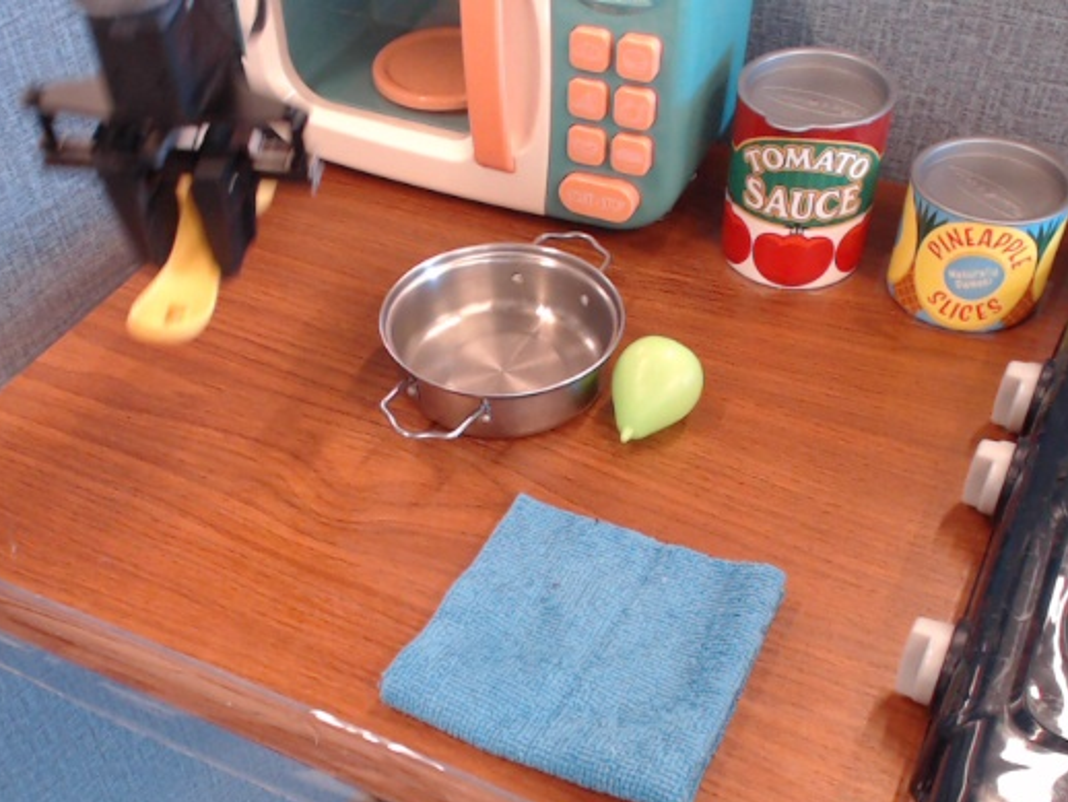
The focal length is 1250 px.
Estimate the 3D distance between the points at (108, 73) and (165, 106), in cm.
2.0
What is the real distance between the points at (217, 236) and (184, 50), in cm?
6.9
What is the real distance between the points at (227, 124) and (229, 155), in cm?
1.3
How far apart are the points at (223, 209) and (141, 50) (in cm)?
6.1
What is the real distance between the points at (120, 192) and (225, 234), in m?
0.039
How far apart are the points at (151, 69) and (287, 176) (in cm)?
5.7
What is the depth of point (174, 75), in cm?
40.9
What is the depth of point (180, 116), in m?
0.421
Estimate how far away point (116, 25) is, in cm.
39.9
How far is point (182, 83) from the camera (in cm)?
41.2
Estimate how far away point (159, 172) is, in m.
0.449
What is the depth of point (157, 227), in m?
0.462
